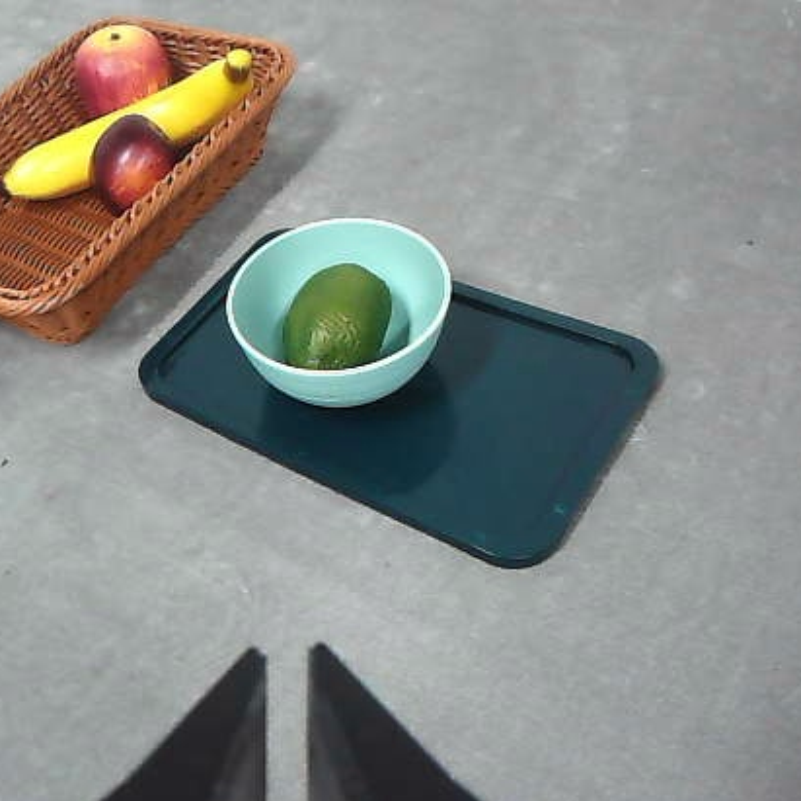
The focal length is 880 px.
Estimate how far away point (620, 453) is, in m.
0.451
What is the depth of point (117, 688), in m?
0.412
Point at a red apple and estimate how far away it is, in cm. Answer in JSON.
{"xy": [121, 65], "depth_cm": 62.6}
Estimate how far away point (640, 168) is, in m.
0.582
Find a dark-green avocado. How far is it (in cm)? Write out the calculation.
Position in the image: (336, 318)
Opposite edges: (285, 316), (390, 316)
Size in pixels = 390 − 285 = 105 px
Physical size ≈ 5.8 cm
Distance = focal length × physical size ÷ size in pixels = 880 × 5.8 ÷ 105 = 48.6 cm
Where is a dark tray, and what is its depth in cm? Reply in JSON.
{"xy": [521, 439], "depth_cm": 46.1}
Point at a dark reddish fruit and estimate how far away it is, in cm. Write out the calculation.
Position in the image: (133, 158)
Opposite edges: (99, 190), (159, 131)
Size in pixels = √((159 − 99)² + (190 − 131)²) = 84 px
Physical size ≈ 5.4 cm
Distance = focal length × physical size ÷ size in pixels = 880 × 5.4 ÷ 84 = 56.6 cm
